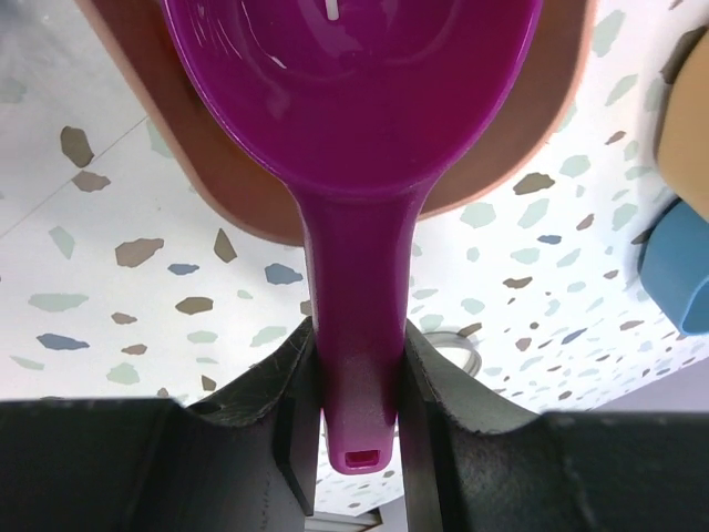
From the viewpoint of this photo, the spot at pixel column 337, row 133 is 80 mm away.
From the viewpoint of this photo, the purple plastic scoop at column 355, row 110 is 81 mm away.
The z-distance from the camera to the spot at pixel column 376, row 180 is 79 mm.
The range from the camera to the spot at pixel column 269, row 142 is 76 mm.
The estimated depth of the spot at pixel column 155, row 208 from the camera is 156 mm.
